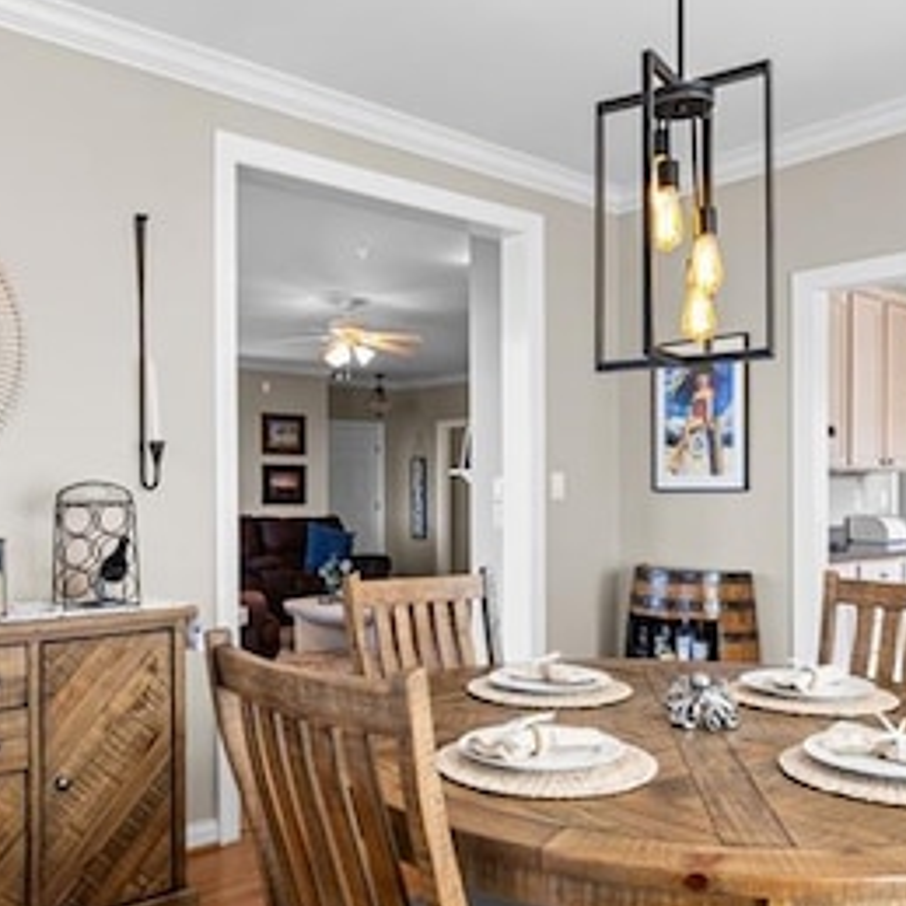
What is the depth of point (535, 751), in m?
1.507
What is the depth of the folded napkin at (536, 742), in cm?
153.5
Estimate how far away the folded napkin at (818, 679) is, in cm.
202.4
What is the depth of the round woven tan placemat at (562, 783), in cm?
142.8
